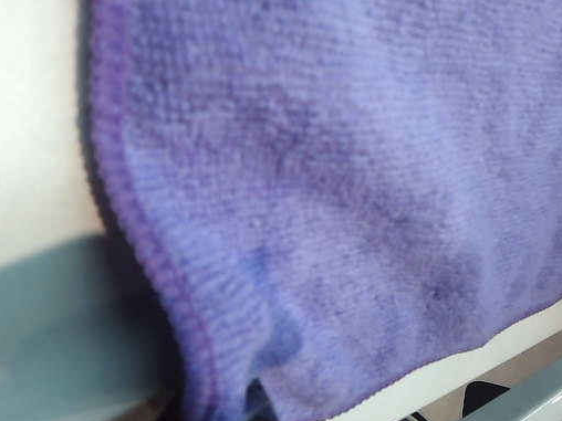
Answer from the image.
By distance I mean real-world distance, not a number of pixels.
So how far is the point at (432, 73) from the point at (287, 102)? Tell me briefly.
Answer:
Approximately 4.6 centimetres.
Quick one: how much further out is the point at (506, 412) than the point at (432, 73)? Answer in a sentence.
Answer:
It's 21.4 centimetres deeper.
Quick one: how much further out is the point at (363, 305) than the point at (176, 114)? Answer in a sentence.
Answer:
Depth difference is 5.1 centimetres.
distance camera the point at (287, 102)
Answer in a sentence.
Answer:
That's 8.9 centimetres.
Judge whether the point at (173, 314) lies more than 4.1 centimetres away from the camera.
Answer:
yes
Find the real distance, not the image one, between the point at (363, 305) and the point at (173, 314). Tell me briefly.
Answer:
Roughly 5.7 centimetres.
